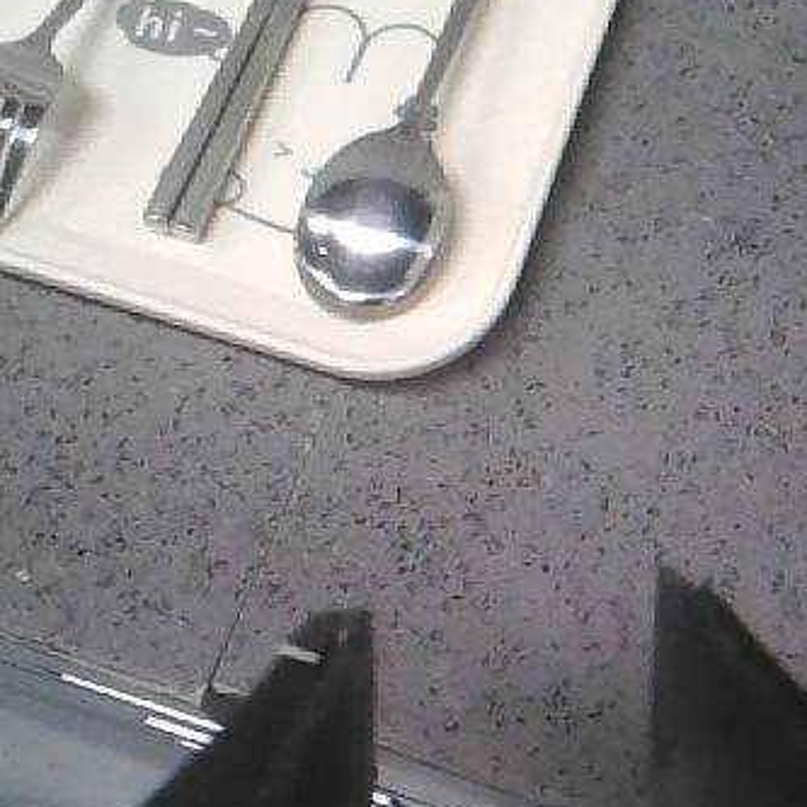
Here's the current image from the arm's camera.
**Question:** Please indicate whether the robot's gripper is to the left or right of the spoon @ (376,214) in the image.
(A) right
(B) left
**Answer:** (A) right

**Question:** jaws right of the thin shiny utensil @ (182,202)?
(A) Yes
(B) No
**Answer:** (A) Yes

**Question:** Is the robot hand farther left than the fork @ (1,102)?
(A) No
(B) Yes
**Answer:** (A) No

